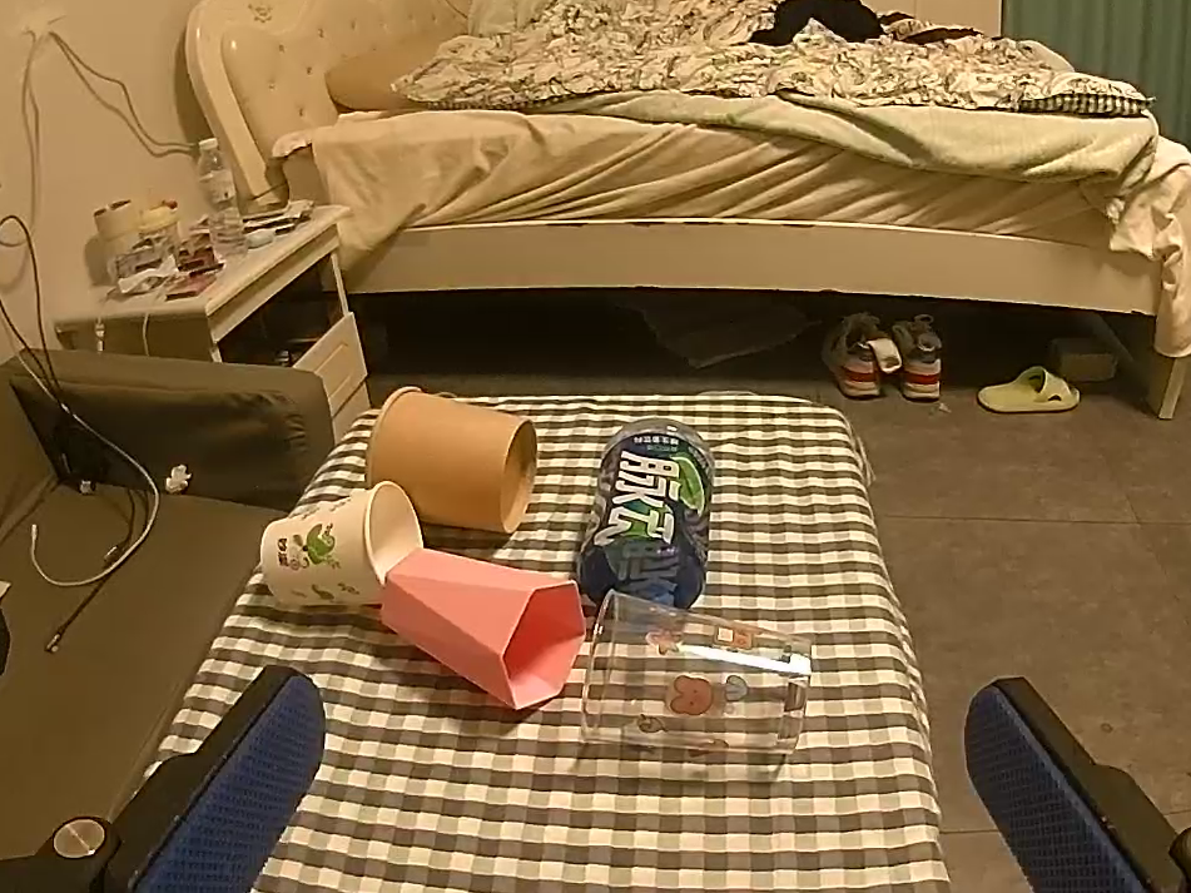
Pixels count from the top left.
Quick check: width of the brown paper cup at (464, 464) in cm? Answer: ~7.5 cm.
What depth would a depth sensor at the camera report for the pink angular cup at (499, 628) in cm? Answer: ~34.0 cm.
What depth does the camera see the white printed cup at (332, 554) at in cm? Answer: ~38.9 cm.
